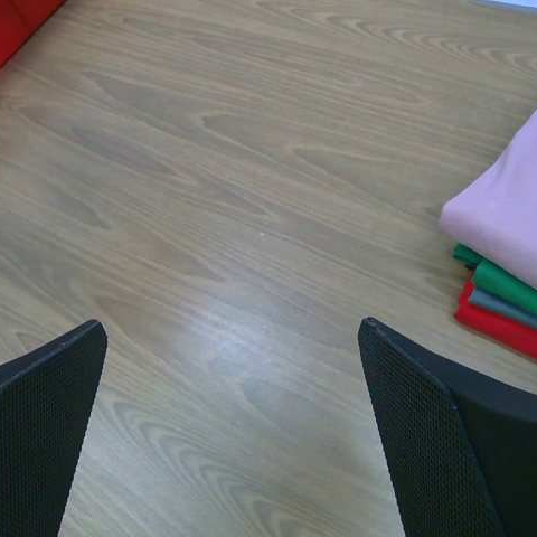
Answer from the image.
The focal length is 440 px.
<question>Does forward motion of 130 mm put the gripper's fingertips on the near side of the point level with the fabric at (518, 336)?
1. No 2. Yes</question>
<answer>1. No</answer>
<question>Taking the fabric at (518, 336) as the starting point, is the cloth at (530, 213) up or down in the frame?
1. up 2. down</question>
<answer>1. up</answer>
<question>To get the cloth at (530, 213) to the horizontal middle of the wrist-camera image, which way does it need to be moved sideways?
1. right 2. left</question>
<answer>2. left</answer>
